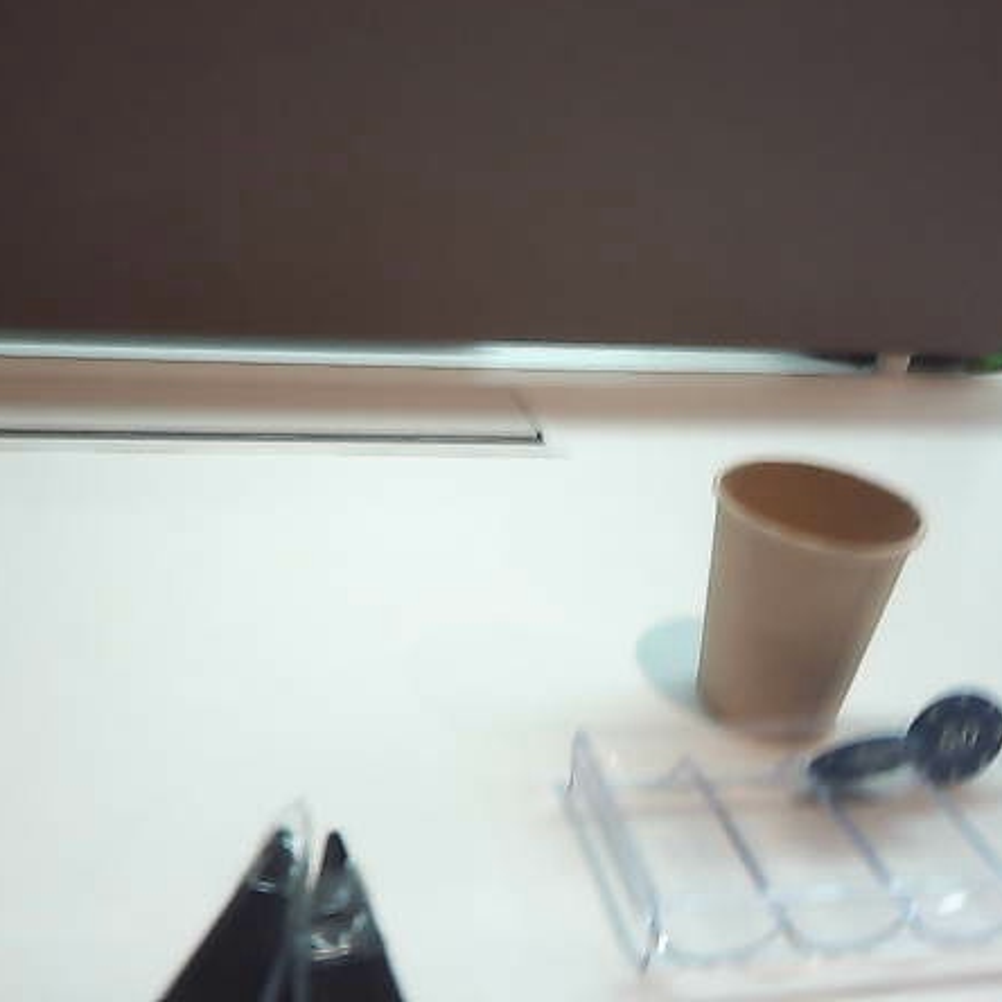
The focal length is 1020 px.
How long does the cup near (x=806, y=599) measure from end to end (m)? 0.109
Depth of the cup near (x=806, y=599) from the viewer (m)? 0.356
